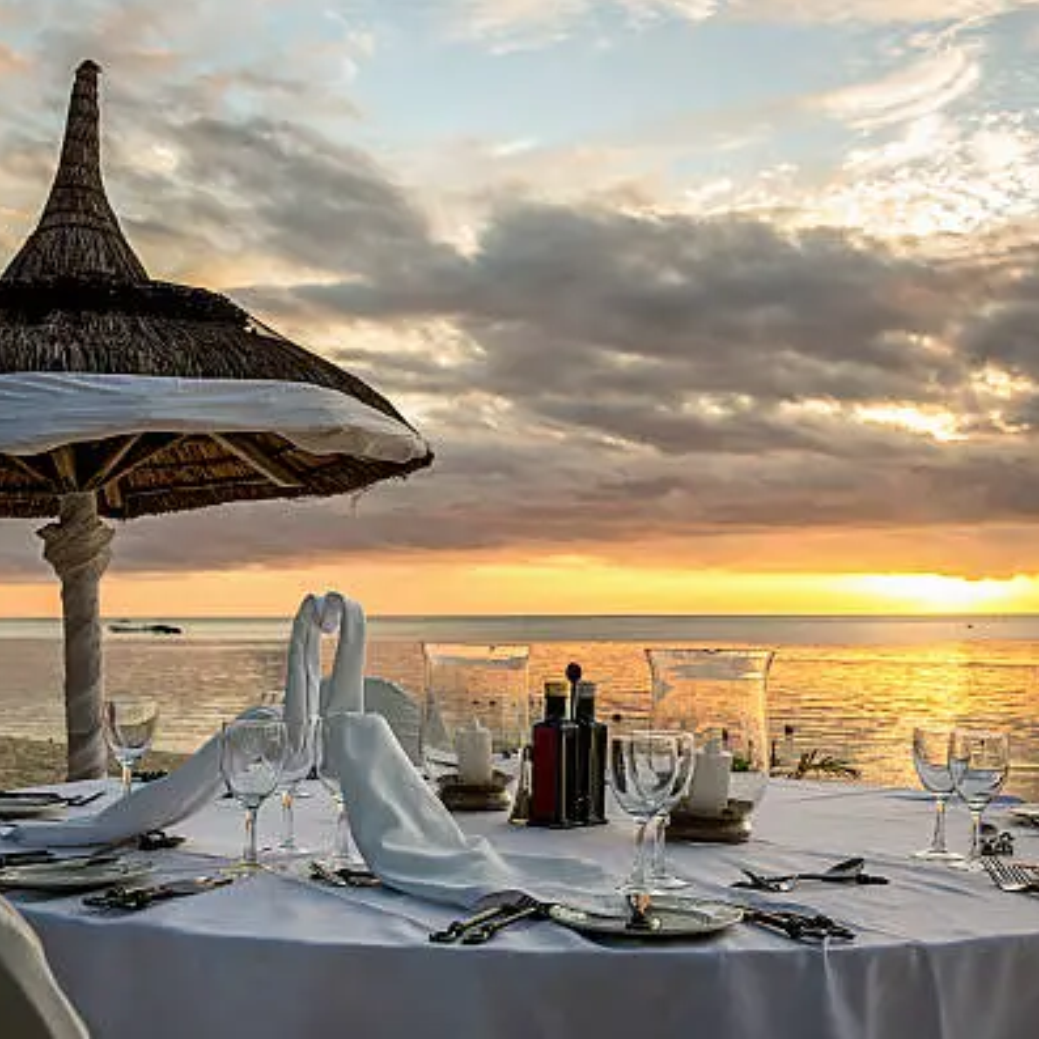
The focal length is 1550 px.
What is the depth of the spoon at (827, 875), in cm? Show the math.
Edge pixels: (733, 886), (884, 875)
True size parallel to the image plane ≈ 22.5 cm
Size in pixels = sqrt((884 - 733)^2 + (886 - 875)^2) = 151 px
Depth = focal length * true size / size in pixels = 1550 * 22.5 / 151 = 231.0 cm
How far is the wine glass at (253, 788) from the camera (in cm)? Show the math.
Edge pixels: (253, 719), (253, 868)
True size parallel to the image plane ≈ 21.6 cm
Size in pixels = 868 - 719 = 149 px
Depth = focal length * true size / size in pixels = 1550 * 21.6 / 149 = 224.7 cm
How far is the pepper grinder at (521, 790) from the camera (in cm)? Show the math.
Edge pixels: (525, 746), (518, 824)
True size parallel to the image plane ≈ 14.6 cm
Size in pixels = sqrt((525 - 518)^2 + (824 - 746)^2) = 78 px
Depth = focal length * true size / size in pixels = 1550 * 14.6 / 78 = 290.1 cm
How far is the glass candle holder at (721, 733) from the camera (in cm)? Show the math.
Edge pixels: (709, 647), (709, 842)
True size parallel to the image plane ≈ 32.1 cm
Size in pixels = 842 - 647 = 195 px
Depth = focal length * true size / size in pixels = 1550 * 32.1 / 195 = 255.2 cm
